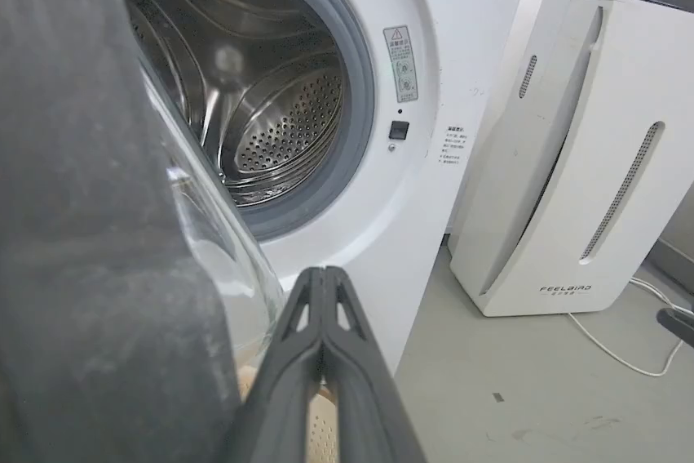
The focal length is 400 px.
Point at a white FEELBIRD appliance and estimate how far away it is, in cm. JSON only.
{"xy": [572, 176], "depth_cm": 73.3}
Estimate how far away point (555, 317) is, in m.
1.004
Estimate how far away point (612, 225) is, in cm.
82.2
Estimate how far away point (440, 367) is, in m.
0.818
